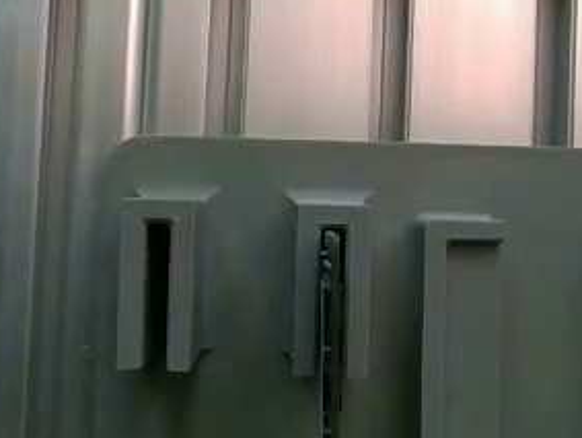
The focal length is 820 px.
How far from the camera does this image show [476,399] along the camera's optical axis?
18.5 centimetres

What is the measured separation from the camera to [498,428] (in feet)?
0.64

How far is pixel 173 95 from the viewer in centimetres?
19.5

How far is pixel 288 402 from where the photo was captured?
19.3cm

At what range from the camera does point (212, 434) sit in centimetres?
19.3

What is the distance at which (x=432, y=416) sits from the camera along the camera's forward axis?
7.22 inches

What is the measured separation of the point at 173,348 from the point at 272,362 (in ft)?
0.09

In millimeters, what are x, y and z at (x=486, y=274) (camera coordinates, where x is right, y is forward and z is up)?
(43, 185, -12)

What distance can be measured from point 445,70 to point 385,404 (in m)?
0.08

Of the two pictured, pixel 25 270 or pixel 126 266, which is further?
pixel 25 270

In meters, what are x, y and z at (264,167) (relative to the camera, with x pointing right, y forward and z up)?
(-0.006, 0.191, 0.012)

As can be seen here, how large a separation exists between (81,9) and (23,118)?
0.03 metres

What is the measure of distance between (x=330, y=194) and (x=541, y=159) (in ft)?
0.17

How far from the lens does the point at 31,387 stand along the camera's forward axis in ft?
0.65

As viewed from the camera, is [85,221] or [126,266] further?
[85,221]

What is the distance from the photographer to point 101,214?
0.20 m

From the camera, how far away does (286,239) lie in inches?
7.51

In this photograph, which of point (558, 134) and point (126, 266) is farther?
point (558, 134)

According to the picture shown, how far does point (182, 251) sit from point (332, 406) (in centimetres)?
4.5

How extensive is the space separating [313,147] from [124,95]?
48 mm

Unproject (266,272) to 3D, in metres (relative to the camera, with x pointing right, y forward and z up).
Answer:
(-0.006, 0.191, -0.012)
